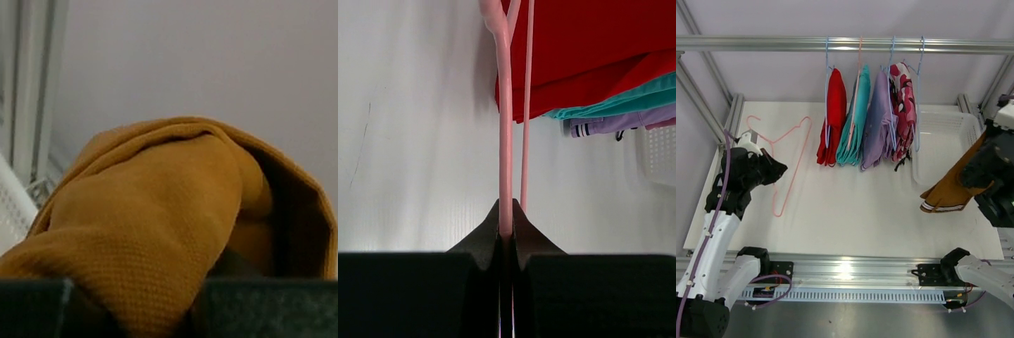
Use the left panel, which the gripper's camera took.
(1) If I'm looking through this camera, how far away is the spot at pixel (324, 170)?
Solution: 40.0 cm
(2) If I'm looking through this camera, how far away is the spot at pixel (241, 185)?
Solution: 11.3 cm
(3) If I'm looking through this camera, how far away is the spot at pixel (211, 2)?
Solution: 39.9 cm
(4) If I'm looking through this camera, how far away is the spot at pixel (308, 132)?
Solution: 39.4 cm
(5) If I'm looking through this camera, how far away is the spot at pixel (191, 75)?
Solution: 45.0 cm
